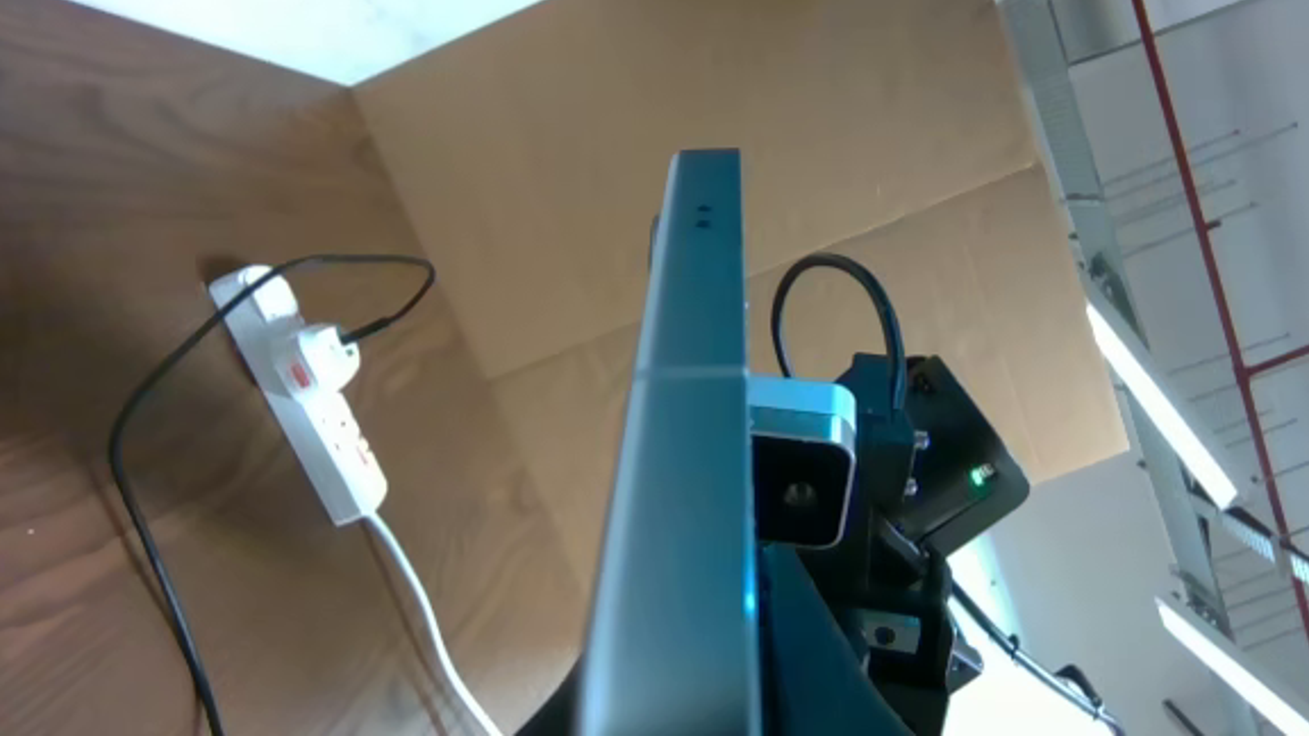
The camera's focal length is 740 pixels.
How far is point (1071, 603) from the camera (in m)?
3.76
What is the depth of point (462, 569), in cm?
74.1
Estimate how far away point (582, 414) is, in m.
1.00
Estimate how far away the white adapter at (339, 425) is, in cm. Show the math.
Physical size ≈ 18.8 cm
Opposite edges: (263, 287), (381, 502)
Size in pixels = √((381 - 263)² + (502 - 287)²) = 245 px
Distance = focal length · physical size / size in pixels = 740 · 18.8 / 245 = 56.8 cm
